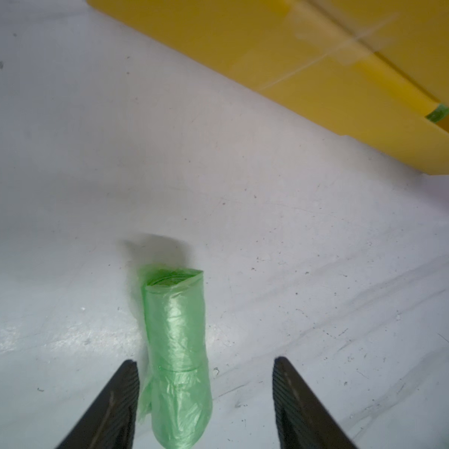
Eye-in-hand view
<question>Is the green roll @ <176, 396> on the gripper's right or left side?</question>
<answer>left</answer>
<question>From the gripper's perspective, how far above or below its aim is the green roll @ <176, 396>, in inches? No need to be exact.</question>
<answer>down by 3 inches</answer>
